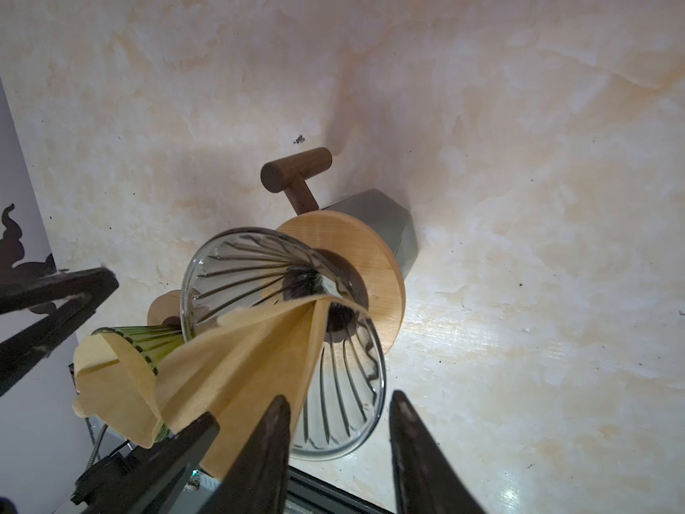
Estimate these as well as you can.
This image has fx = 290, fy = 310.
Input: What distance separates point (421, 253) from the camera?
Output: Approximately 26.1cm.
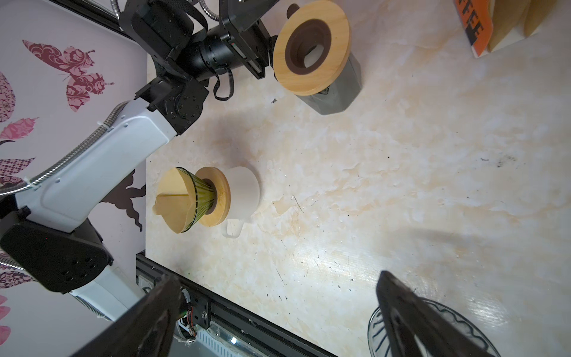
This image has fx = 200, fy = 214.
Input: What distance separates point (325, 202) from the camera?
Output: Approximately 33.8cm.
